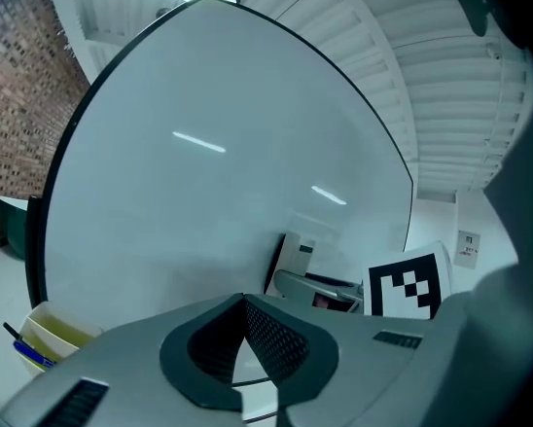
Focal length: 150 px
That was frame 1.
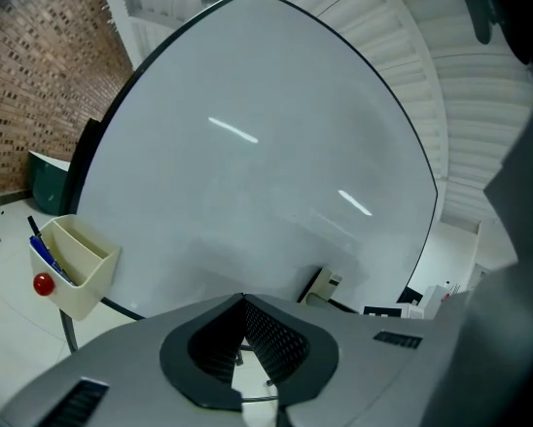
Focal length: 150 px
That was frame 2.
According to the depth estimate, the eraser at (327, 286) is 272mm from the camera.
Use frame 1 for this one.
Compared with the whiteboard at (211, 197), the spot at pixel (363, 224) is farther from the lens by 196mm.
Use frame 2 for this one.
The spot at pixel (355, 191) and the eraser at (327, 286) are 219mm apart.
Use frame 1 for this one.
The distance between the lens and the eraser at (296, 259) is 225mm.
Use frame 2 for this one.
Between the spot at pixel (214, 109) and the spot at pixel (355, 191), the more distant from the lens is the spot at pixel (355, 191).
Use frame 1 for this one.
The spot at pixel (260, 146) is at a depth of 234mm.
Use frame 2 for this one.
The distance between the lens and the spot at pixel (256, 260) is 273mm.
